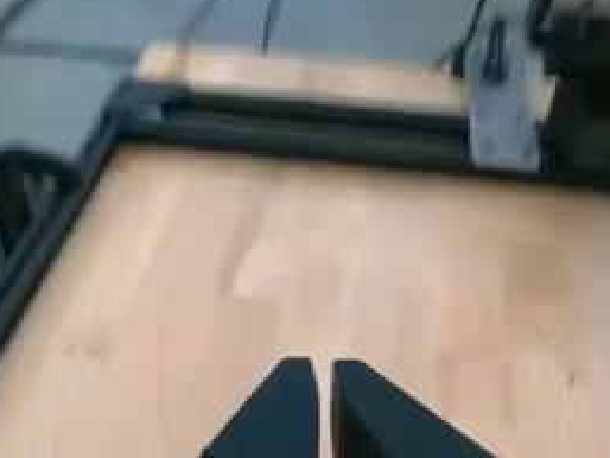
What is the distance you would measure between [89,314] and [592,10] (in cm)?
32.9

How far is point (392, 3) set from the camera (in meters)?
3.047

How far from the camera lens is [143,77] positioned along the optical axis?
685 mm

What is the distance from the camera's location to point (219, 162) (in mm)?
614

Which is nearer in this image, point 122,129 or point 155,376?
point 155,376

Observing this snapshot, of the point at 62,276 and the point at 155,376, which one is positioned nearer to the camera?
the point at 155,376

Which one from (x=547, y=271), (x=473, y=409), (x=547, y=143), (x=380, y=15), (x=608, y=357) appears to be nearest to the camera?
(x=473, y=409)

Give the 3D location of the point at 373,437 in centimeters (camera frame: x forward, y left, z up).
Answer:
(8.1, -0.7, -2.2)

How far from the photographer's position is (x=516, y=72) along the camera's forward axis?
670 mm

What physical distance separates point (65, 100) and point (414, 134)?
1.962 meters

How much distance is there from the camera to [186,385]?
43.8 cm

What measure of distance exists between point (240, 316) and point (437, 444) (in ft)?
1.345

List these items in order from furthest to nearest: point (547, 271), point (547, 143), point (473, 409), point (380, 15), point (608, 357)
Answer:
1. point (380, 15)
2. point (547, 143)
3. point (547, 271)
4. point (608, 357)
5. point (473, 409)

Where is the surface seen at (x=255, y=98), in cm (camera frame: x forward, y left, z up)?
(66.1, 4.4, 11.1)

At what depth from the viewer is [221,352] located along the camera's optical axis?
45.9cm

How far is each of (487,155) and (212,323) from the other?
261 millimetres

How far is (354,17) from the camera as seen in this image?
293.9 centimetres

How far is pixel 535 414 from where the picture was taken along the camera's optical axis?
436mm

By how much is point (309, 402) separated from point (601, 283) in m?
0.478

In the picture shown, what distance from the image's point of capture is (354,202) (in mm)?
580

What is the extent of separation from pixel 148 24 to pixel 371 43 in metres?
0.818

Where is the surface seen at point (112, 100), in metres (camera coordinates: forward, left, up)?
(0.642, 0.162, 0.107)

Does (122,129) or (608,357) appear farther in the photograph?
(122,129)
